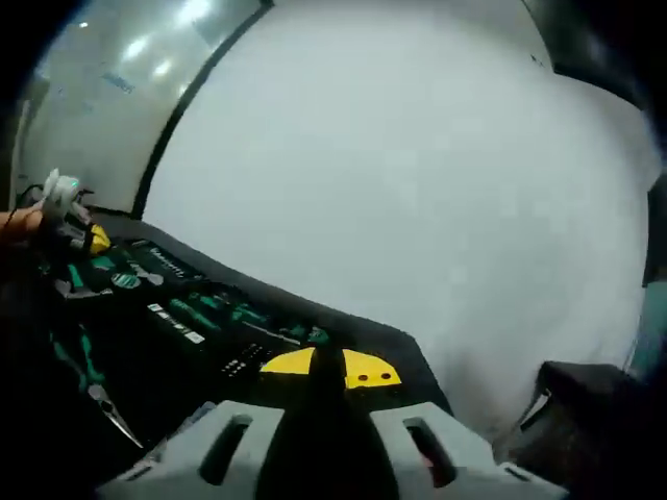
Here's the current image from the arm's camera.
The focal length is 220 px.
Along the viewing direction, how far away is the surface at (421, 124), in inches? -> 22.1 in
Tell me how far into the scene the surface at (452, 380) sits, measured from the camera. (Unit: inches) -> 21.4 in
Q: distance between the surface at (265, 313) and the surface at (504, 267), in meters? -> 0.660 m
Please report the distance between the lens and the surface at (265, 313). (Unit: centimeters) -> 36.1 cm
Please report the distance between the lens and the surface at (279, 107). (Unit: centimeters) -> 64.5 cm
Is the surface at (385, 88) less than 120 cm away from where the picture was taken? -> yep
